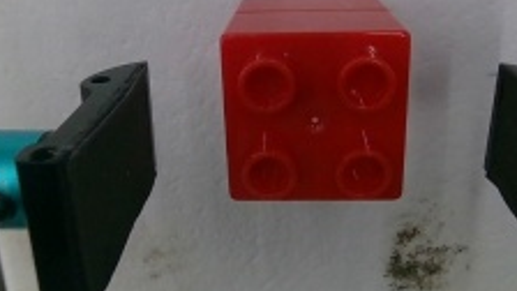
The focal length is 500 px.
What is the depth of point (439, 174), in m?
0.129
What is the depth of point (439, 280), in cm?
13.9
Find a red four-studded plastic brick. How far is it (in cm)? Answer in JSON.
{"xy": [315, 49], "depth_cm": 7.8}
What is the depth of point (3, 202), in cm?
7.6
